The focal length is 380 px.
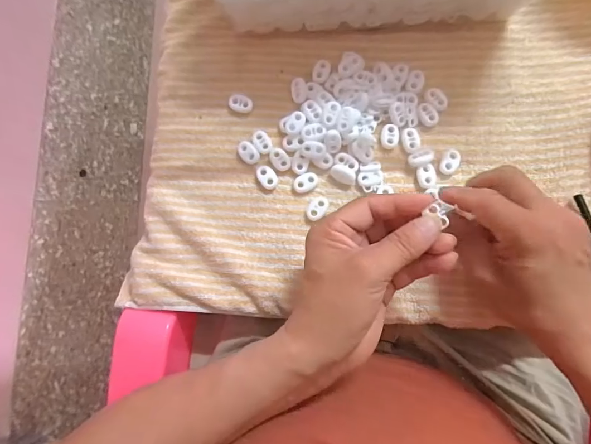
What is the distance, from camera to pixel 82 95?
919mm

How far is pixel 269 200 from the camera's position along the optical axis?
0.340m

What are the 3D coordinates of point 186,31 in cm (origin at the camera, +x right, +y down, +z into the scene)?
(-10.4, -18.2, 36.6)

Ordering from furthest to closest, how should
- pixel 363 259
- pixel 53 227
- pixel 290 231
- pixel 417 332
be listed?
pixel 53 227 → pixel 417 332 → pixel 290 231 → pixel 363 259

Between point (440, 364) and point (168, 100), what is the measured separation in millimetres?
357

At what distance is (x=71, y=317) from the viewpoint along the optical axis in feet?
2.723

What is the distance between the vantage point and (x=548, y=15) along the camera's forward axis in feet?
1.154

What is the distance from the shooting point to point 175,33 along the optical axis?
0.366 meters

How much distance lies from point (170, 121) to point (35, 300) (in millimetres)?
683

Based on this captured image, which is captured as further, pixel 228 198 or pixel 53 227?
pixel 53 227

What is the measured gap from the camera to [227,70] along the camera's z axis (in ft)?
1.183

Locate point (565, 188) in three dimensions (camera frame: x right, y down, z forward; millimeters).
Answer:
(230, -29, 327)

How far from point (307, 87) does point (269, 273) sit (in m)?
0.170

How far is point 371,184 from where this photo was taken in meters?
0.333

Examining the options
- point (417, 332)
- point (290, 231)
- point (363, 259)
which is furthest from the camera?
point (417, 332)

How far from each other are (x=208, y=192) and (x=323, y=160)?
0.350 ft

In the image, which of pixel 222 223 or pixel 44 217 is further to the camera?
pixel 44 217

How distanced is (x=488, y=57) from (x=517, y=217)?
0.180m

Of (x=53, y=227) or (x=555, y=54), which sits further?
(x=53, y=227)

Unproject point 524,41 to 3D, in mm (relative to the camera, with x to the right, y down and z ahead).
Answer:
(207, -163, 348)

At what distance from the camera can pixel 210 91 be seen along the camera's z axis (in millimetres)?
358

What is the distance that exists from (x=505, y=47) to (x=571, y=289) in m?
0.225

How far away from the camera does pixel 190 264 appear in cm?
33.8
